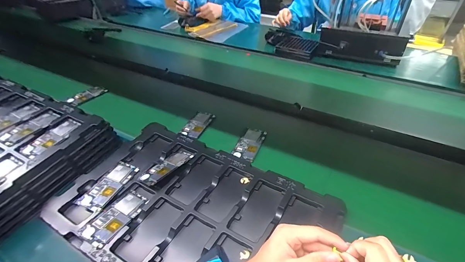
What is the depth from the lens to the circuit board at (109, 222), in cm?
47.4
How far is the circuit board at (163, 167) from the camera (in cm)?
55.7
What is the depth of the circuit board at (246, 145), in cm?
62.8
